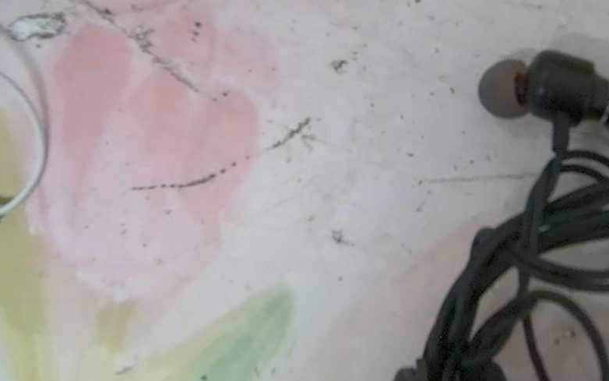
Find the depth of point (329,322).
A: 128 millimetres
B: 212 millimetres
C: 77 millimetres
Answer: A
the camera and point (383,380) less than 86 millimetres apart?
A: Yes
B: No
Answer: B
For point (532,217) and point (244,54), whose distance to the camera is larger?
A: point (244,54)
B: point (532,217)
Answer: A
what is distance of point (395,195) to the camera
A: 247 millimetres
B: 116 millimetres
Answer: B
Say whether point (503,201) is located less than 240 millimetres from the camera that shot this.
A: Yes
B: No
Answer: A
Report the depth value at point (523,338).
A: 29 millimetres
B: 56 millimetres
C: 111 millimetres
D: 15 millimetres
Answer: C
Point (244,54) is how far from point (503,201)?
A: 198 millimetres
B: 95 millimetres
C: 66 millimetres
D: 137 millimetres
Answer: C
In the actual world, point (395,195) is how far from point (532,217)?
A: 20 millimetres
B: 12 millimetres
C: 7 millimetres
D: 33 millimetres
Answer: D
